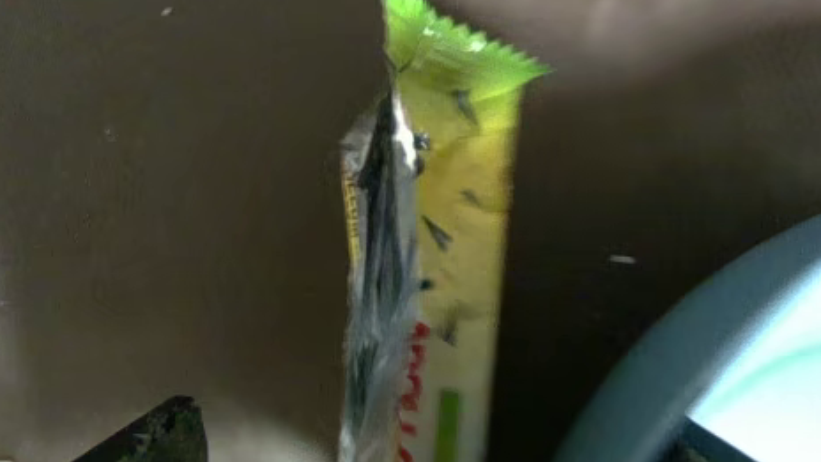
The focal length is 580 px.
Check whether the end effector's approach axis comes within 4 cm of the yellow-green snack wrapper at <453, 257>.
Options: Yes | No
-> Yes
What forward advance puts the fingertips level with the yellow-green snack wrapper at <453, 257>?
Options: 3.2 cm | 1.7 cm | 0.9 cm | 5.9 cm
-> 3.2 cm
